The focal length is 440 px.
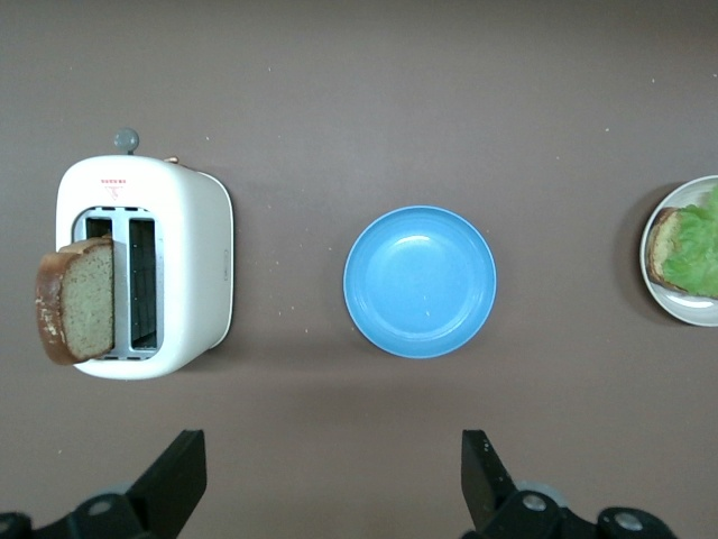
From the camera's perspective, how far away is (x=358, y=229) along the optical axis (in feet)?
1.905

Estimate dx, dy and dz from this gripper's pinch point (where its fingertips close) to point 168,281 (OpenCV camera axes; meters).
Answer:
(-0.177, -0.055, 0.256)

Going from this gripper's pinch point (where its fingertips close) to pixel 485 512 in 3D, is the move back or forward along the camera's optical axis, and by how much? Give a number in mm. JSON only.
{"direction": "back", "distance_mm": 45}

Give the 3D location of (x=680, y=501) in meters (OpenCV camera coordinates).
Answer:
(0.455, 0.325, 0.618)

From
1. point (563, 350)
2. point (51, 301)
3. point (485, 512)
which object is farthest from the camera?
point (563, 350)

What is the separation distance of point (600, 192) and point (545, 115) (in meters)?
0.128

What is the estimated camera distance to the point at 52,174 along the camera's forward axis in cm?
56.9

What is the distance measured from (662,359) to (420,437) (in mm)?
355

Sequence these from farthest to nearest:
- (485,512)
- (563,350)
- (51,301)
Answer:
(563,350)
(51,301)
(485,512)

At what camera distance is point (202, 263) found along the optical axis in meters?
0.459

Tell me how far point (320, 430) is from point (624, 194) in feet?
1.721

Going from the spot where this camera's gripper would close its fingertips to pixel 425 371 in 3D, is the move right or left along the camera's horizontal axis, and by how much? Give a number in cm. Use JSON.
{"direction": "right", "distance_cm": 9.7}

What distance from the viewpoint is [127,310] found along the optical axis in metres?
0.425

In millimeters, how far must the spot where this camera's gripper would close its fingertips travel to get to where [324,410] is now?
456

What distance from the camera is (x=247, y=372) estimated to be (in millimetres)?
595

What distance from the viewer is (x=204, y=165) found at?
57.1 centimetres

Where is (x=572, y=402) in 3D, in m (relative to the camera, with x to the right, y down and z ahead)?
(0.294, 0.179, 0.605)

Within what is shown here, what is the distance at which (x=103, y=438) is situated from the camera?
60.1cm

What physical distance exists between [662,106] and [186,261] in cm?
62.5

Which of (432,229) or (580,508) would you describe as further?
(580,508)

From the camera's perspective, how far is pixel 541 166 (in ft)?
1.892

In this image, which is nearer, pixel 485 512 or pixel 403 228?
pixel 485 512

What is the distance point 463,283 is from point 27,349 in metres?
0.600

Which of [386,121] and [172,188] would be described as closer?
[172,188]

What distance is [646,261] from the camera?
57.1 centimetres

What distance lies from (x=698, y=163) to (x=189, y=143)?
68.0cm

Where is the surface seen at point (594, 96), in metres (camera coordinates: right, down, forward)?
(0.306, -0.235, 0.569)
